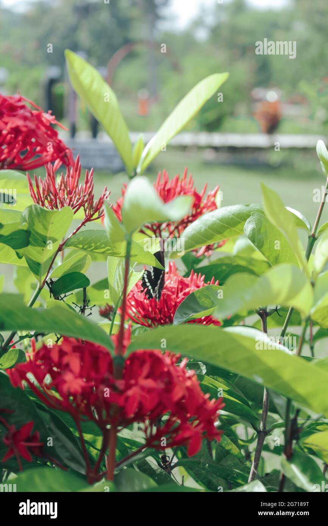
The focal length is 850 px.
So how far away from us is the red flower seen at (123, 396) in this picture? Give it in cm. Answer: 45.6 centimeters.
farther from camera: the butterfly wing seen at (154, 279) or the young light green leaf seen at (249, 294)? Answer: The butterfly wing.
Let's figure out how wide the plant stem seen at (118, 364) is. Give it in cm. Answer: 0.3 centimeters.
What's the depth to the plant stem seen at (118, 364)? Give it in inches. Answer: 18.7 inches.
